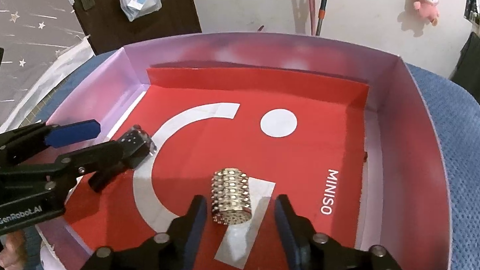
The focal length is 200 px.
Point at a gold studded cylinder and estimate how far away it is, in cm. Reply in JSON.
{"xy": [231, 194], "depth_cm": 12.6}
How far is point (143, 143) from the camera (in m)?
0.17
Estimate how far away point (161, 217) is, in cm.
14.2
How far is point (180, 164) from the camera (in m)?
0.17
